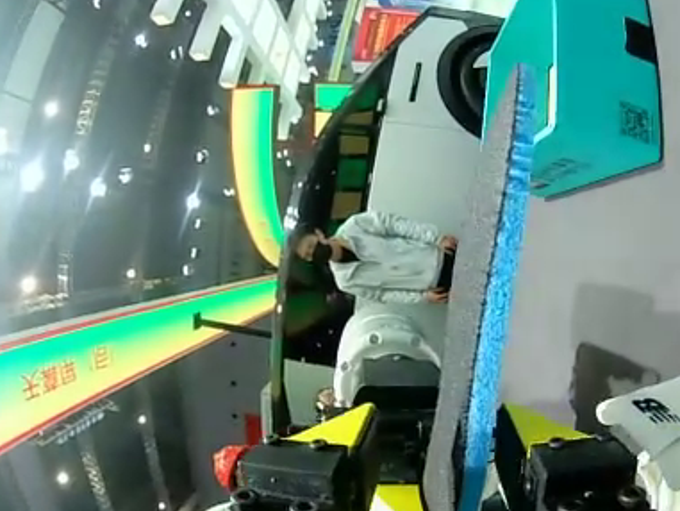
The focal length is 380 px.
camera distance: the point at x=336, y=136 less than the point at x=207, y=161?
Yes

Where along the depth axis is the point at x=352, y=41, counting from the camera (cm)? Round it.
630

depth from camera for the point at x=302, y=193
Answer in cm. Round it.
271

